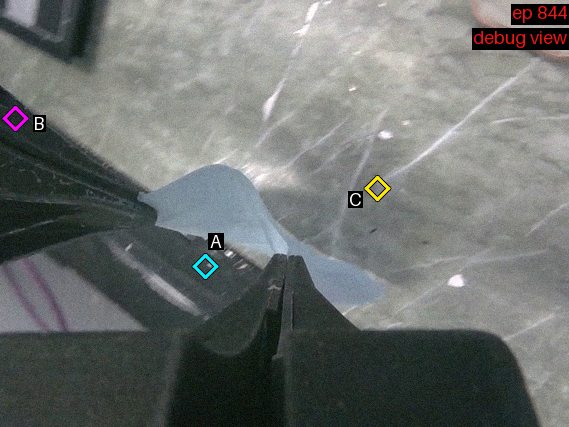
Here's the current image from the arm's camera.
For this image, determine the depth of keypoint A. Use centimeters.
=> 32.9
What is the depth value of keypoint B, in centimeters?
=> 12.8
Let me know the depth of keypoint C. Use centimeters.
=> 26.0
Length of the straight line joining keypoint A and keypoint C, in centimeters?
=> 15.9
